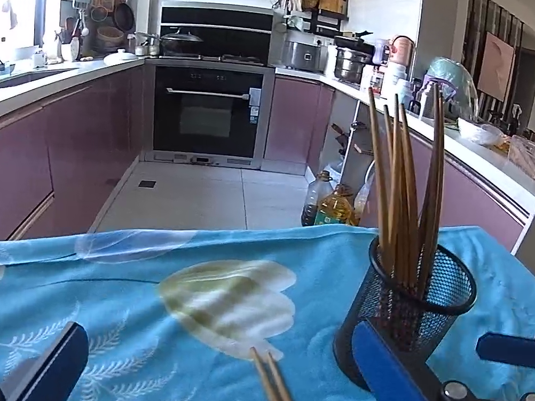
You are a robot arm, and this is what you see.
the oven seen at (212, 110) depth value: 229 centimetres
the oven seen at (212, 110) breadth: 85 centimetres
